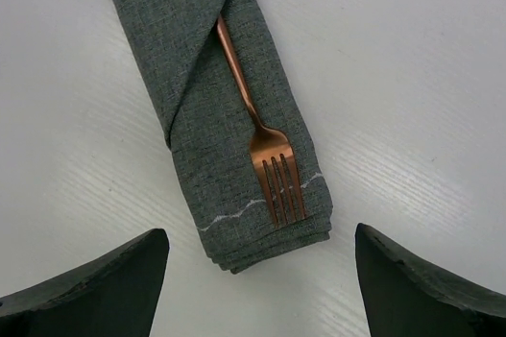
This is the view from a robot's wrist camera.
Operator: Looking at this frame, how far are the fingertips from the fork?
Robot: 98 millimetres
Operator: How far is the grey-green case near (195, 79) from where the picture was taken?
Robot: 235 millimetres
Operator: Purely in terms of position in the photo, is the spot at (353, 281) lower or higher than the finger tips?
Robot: Lower
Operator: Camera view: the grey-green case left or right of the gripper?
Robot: Left
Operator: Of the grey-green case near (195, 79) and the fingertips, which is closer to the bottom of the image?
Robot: The fingertips
